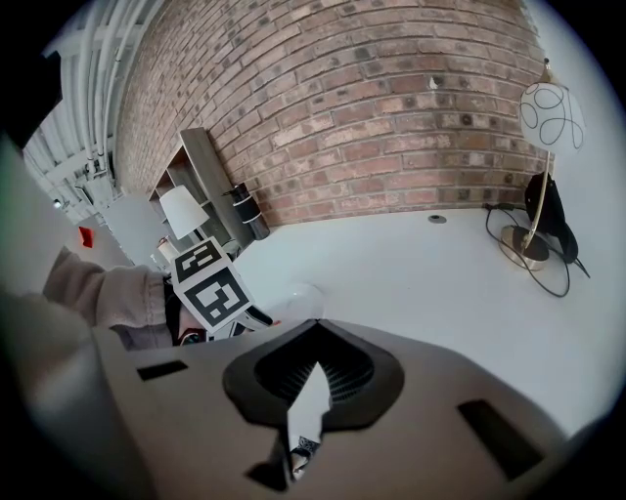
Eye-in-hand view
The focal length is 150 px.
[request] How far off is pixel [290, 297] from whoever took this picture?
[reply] Around 12.5 inches
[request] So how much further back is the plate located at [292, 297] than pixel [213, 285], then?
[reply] Around 7.3 inches
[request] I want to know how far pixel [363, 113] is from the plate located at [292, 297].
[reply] Around 20.8 inches
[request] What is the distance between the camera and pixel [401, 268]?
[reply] Around 11.6 inches
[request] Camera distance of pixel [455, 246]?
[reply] Around 11.0 inches
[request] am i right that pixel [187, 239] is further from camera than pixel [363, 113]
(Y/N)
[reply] Y
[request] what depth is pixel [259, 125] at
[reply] Around 16.8 inches
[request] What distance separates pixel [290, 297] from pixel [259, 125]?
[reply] Around 22.9 inches
